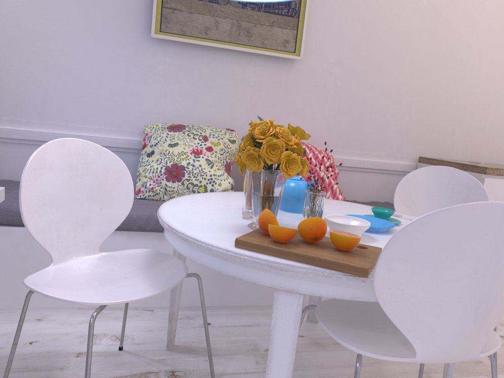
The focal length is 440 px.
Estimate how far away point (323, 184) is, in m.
1.509
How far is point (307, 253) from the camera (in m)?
1.163
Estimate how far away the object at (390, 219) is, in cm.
170.7
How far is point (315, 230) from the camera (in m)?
1.115
